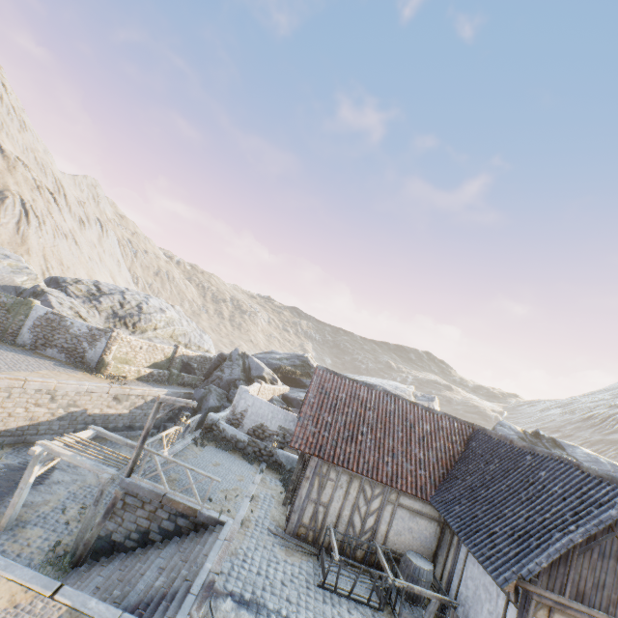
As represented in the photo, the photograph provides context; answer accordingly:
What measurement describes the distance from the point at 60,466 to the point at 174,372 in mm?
11580

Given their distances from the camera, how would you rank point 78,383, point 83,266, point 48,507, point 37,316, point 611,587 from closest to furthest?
1. point 611,587
2. point 48,507
3. point 78,383
4. point 37,316
5. point 83,266

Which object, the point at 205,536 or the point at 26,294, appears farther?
the point at 26,294

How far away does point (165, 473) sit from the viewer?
1222cm

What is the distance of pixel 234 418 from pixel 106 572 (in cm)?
903

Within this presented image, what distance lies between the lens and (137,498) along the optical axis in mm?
10844

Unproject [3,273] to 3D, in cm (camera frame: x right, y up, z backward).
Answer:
(-2457, 283, -2484)

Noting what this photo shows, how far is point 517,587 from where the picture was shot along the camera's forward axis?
7.39 metres

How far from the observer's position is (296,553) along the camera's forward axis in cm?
1033

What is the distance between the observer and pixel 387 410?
13.7m

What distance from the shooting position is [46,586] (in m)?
6.30

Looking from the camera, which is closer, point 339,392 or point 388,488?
point 388,488

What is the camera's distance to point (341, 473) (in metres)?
11.4

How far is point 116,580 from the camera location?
884cm

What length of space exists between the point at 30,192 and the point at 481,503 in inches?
2909

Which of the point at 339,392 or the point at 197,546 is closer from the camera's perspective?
the point at 197,546

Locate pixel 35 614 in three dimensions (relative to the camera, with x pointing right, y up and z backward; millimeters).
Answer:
(-5098, -5691, -5754)

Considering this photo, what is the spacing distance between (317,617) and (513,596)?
15.9ft

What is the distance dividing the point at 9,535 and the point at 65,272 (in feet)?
168

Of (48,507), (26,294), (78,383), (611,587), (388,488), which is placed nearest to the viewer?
(611,587)

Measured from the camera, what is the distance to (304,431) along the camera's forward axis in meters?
12.0

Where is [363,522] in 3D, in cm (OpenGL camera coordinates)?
(195, -766, -1106)

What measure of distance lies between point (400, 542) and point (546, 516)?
5.18 metres
